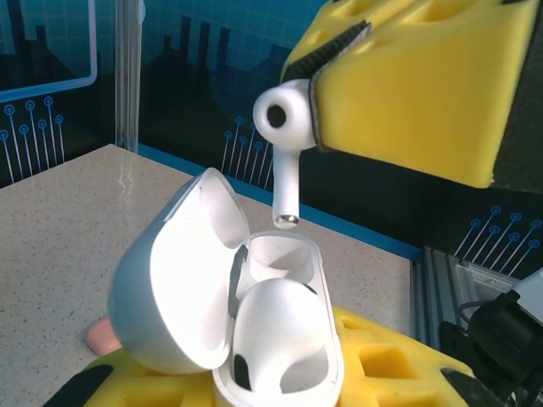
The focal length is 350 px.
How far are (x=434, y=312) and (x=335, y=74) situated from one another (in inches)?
23.00

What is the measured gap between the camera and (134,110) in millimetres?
793

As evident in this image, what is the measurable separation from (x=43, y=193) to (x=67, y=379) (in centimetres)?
36.2

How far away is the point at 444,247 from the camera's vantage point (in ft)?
2.319

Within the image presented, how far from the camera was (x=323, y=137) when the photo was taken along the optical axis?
7.4cm

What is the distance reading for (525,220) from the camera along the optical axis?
63.2 centimetres

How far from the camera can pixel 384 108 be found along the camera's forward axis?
2.66 inches

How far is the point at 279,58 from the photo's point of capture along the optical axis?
65.3 centimetres

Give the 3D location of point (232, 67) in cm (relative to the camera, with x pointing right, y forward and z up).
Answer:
(-7.9, 69.1, 27.3)

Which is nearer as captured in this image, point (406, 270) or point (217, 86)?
point (406, 270)

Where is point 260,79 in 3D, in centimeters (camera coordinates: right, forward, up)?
(-2.2, 68.4, 24.6)

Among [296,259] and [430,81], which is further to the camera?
[296,259]

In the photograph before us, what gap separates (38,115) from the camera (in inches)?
23.90

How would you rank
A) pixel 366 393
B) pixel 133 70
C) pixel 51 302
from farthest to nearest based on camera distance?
pixel 133 70 → pixel 51 302 → pixel 366 393

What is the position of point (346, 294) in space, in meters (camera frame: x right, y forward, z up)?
(0.119, 0.547, -0.145)

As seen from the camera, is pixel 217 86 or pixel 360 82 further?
pixel 217 86

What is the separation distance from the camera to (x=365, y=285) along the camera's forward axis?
576mm

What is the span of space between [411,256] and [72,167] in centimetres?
70.4

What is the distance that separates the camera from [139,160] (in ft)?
2.502

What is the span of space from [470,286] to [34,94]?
0.849 m

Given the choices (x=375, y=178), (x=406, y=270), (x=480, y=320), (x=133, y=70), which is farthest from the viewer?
(x=133, y=70)

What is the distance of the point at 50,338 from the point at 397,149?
1.466 feet

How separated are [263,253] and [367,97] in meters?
0.045
